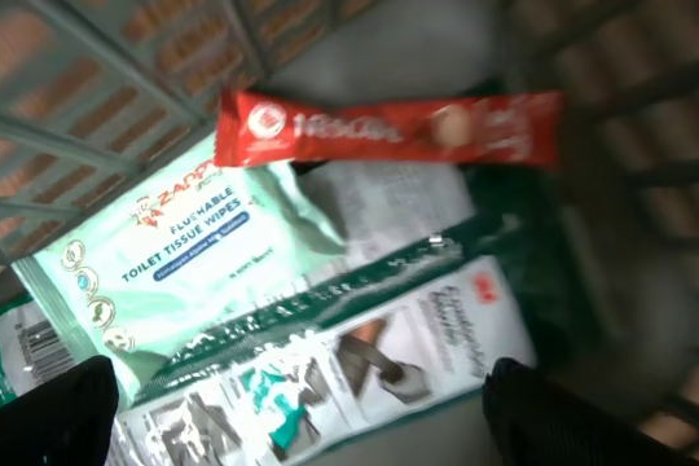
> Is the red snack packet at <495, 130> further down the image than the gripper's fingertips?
No.
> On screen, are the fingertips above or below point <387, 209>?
The fingertips appear below point <387, 209> in the picture.
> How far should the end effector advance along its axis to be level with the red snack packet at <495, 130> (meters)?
About 0.119 m along the axis.
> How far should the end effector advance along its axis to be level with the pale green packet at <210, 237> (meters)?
About 0.089 m along the axis.
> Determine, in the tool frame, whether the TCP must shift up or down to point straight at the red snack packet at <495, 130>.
You'd move up.
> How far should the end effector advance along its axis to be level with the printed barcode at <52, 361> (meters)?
About 0.082 m along the axis.
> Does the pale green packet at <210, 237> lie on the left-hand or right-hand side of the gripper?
It's left for the pale green packet at <210, 237>.
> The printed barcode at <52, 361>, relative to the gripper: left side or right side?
Left!
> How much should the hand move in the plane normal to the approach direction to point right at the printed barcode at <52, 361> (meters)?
Move the gripper 0.118 m to the left and 0.072 m down.
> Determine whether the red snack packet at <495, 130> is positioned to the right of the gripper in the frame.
yes
